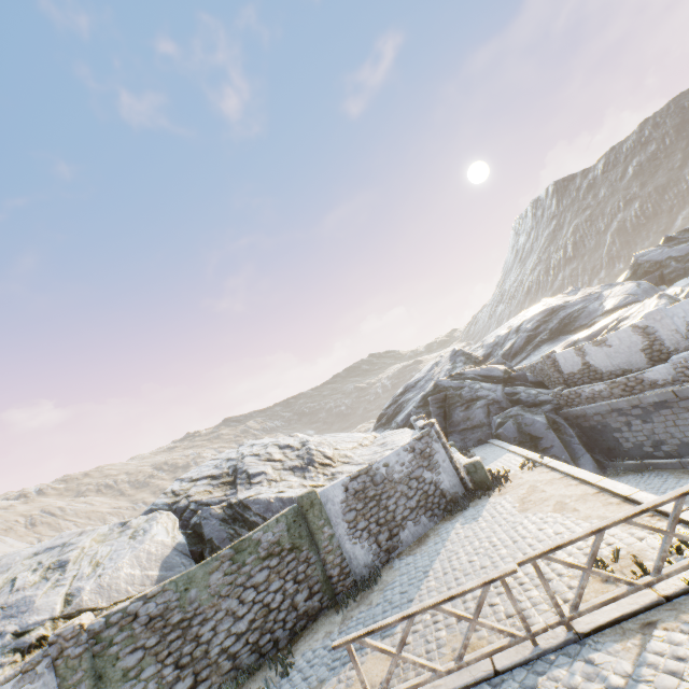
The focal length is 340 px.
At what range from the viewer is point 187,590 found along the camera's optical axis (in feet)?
29.7

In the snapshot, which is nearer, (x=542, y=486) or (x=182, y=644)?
(x=182, y=644)

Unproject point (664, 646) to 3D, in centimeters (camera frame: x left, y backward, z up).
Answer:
(-439, -472, -414)

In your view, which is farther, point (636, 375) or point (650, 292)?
point (650, 292)

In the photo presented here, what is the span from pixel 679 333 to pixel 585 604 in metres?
14.8

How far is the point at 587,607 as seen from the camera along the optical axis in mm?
5586

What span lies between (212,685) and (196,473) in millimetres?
13912

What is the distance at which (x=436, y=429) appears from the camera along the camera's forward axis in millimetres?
14133

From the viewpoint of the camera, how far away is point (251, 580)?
9672mm

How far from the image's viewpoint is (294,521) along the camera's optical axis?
10695 millimetres

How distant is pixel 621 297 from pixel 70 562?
36.8m

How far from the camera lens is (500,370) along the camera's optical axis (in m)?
23.9

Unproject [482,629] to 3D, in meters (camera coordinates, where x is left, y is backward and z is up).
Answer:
(-2.64, -6.57, -5.43)

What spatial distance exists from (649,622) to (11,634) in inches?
536

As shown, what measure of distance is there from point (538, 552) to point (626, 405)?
14649mm

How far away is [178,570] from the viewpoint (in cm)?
1170

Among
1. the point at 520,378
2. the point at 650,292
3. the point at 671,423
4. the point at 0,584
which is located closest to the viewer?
the point at 0,584

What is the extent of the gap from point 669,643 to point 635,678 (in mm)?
742

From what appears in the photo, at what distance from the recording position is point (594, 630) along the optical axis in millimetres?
5395

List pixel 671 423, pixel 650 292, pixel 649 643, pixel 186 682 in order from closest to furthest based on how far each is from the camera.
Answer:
pixel 649 643 < pixel 186 682 < pixel 671 423 < pixel 650 292

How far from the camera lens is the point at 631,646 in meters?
4.93

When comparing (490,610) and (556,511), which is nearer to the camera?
(490,610)

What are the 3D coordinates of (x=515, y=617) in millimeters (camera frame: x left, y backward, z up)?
(-3206, -6473, -5128)
